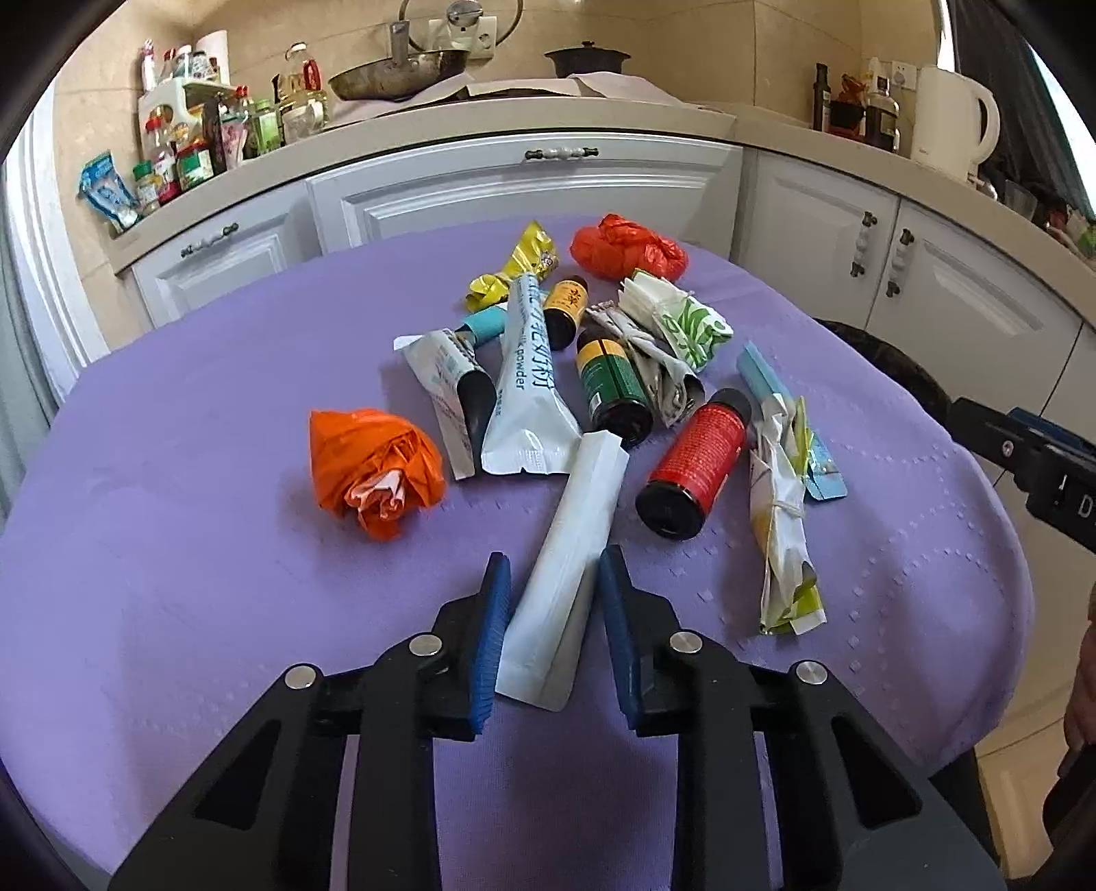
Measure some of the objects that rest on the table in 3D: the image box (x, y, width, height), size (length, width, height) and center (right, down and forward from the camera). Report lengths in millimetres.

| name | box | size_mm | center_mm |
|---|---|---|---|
| orange crumpled wrapper | [310, 408, 136, 133] | [49, 27, 38] | [-55, 13, 127] |
| red bottle | [636, 389, 116, 152] | [68, 21, 22] | [56, 5, 140] |

